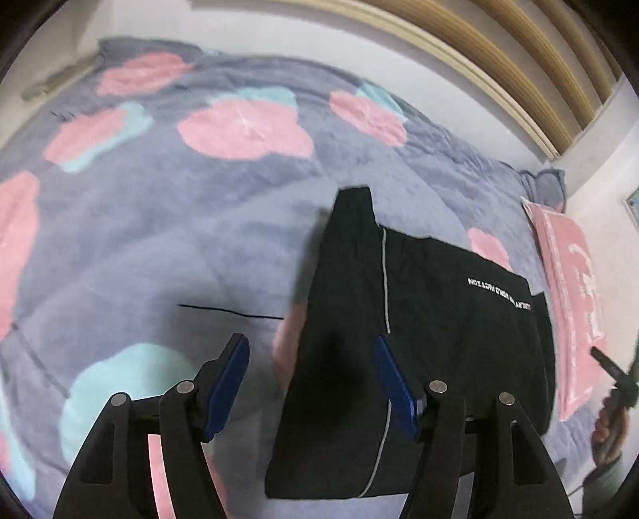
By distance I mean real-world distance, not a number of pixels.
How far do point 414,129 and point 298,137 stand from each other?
0.360 meters

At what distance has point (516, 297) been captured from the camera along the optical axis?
26.0 centimetres

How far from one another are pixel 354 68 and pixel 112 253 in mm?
708

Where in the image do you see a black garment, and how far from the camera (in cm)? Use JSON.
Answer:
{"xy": [431, 343], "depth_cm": 20.7}

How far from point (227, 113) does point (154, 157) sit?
0.504 feet

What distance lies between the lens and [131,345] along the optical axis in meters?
0.173

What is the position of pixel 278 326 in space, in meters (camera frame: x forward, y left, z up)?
(0.233, 0.036, -0.055)

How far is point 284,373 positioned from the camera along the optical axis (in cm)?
21.4

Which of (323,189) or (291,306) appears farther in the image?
(323,189)

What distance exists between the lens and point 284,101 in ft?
1.341

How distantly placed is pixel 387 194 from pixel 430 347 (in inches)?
10.48

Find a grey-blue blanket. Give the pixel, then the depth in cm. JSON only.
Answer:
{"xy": [168, 240], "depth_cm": 22.9}

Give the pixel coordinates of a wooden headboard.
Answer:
(499,68)

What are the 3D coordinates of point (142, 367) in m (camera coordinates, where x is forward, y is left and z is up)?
(0.169, 0.156, -0.088)

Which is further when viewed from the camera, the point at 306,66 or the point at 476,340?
the point at 306,66

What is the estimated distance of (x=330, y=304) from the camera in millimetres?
184

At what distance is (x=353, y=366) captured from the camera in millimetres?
164

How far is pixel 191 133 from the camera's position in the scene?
295 mm

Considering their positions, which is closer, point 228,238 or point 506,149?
point 228,238

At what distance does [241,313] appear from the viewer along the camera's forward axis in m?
0.226
